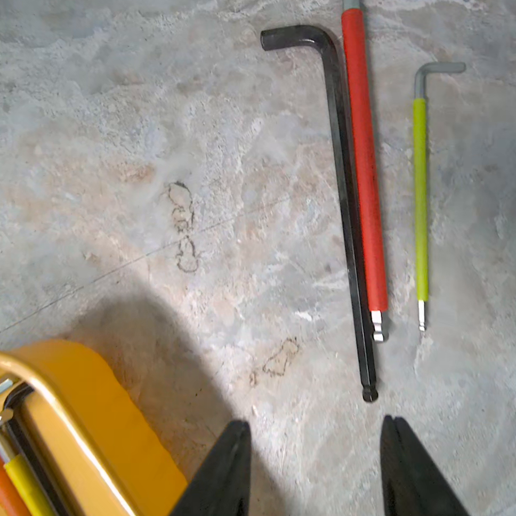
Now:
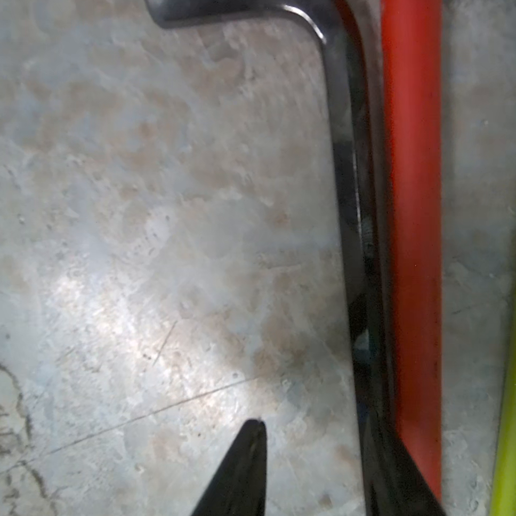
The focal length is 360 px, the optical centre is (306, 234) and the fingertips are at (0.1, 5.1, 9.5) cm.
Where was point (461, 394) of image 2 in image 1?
[393, 210]
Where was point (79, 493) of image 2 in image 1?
[209, 255]
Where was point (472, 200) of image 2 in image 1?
[389, 115]
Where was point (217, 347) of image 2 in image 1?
[277, 181]
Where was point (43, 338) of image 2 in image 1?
[205, 175]
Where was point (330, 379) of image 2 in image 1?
[328, 199]
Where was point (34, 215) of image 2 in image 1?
[209, 121]
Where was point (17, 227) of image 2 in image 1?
[201, 126]
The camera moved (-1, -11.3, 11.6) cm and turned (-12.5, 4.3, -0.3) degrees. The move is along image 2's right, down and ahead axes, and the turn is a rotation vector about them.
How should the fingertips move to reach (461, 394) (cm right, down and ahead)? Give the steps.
Match in image 1: (393, 210)
Lens distortion: small
With the camera's turn undone = (393, 210) rotated by (12.5, -4.3, 0.3) degrees = (368, 130)
Disparity in y = 130 − 394 = -264 px
Pixels from centre = 130 − 234 = -104 px
Depth = (focal length × move down − pixels from centre × move ahead) / disparity = (360 × (-11.3) − (-104) × 11.6) / (-264) = (-4068 − (-1206.4)) / (-264) = -2861.6 / (-264) = 10.8 cm
Right of the camera ≈ 4.6 cm
Down from the camera ≈ 4.5 cm
From the fingertips = (right, down, depth) − fingertips = (4.6, 4.5, 10.8) − (0.1, 5.1, 9.5) = (4.5, -0.6, 1.3) cm
Would closing now pinch that exact spot? maybe
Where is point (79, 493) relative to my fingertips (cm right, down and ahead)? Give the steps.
Match in image 1: (209, 255)
Lens distortion: small
With the camera's turn undone = (209, 255) rotated by (12.5, -4.3, 0.3) degrees = (178, 175)
Disparity in y = 175 − 493 = -318 px
Pixels from centre = 175 − 234 = -59 px
Depth = (focal length × move down − pixels from centre × move ahead) / disparity = (360 × (-11.3) − (-59) × 11.6) / (-318) = (-4068 − (-684.4)) / (-318) = -3383.6 / (-318) = 10.6 cm
Right of the camera ≈ -6.7 cm
Down from the camera ≈ 7.1 cm
From the fingertips = (right, down, depth) − fingertips = (-6.7, 7.1, 10.6) − (0.1, 5.1, 9.5) = (-6.8, 2.0, 1.1) cm
Would closing now pinch that exact spot? no
